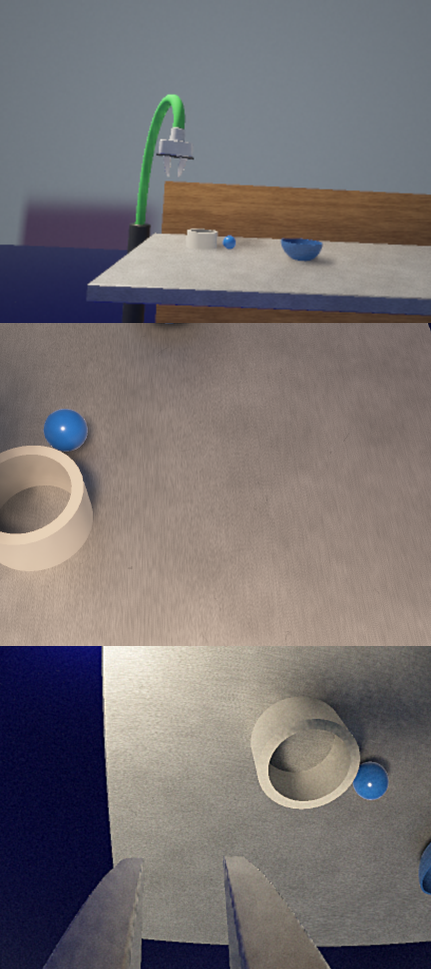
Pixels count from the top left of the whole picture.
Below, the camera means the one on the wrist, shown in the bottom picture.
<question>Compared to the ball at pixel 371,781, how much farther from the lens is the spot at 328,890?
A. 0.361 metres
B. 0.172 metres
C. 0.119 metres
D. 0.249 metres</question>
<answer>B. 0.172 metres</answer>
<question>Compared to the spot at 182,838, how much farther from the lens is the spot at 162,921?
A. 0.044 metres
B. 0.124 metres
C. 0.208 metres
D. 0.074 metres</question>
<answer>B. 0.124 metres</answer>
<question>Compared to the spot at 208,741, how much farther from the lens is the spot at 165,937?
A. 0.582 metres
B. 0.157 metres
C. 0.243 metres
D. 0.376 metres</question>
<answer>C. 0.243 metres</answer>
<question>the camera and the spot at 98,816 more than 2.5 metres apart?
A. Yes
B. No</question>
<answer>B. No</answer>
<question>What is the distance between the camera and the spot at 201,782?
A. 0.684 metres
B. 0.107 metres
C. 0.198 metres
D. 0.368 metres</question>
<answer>D. 0.368 metres</answer>
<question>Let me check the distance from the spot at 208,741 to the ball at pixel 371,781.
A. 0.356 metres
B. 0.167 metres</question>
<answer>B. 0.167 metres</answer>
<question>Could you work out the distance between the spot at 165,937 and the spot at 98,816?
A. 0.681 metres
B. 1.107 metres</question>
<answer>B. 1.107 metres</answer>
